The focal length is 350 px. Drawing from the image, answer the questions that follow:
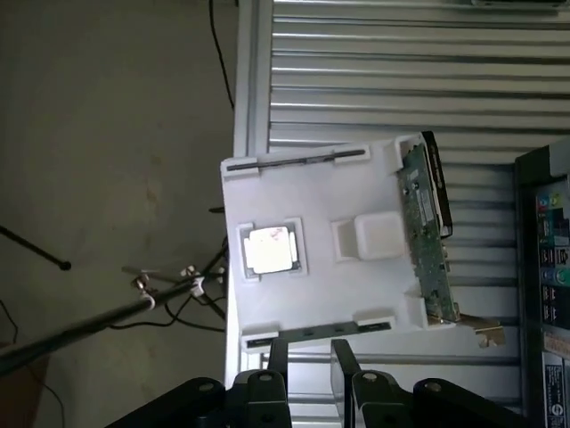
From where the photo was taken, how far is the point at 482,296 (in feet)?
1.172

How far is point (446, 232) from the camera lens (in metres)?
0.288

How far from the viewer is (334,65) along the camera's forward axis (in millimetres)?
383

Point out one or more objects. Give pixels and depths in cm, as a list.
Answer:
- square silver processor chip [267, 247]: 34.0 cm
- white moulded plastic tray [311, 201]: 35.8 cm
- green expansion card [424, 232]: 30.3 cm
- ram [307, 331]: 34.2 cm

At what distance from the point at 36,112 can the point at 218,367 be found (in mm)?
1167

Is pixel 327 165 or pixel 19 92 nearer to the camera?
pixel 327 165

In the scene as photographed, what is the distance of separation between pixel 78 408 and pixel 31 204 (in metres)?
0.747

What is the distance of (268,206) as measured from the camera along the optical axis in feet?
1.177

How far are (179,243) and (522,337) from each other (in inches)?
42.51

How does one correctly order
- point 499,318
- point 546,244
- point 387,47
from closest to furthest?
1. point 546,244
2. point 499,318
3. point 387,47

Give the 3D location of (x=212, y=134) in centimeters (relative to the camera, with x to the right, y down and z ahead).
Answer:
(-26.1, -30.5, 127.2)

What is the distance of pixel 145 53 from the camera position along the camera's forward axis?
1.326 metres

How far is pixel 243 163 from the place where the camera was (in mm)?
340

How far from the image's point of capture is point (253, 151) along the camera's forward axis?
0.373m

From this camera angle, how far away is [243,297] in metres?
0.351

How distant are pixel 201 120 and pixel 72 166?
0.510 metres

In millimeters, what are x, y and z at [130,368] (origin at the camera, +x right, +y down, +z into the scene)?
(-534, 522, 1206)

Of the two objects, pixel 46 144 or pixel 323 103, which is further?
pixel 46 144
